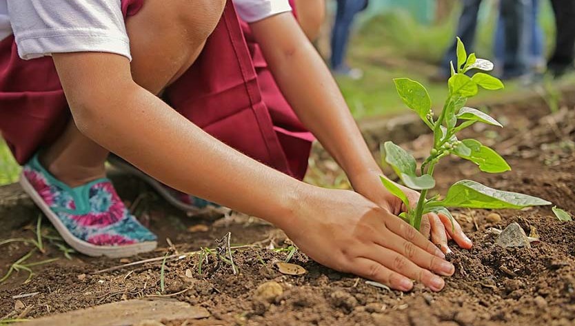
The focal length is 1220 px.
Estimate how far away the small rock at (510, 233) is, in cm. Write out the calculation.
Edge pixels: (495, 241), (529, 241)
Actual size ≈ 3.1 cm
Apparent size = 529 - 495 = 34 px
Distance from the camera = focal length · actual size / apparent size = 1220 · 3.1 / 34 = 111.2 cm
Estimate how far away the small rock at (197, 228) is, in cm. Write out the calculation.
Edge pixels: (187, 229), (209, 227)
Actual size ≈ 2.4 cm
Apparent size = √((209 - 187)² + (229 - 227)²) = 22 px
Distance from the camera = focal length · actual size / apparent size = 1220 · 2.4 / 22 = 133.1 cm
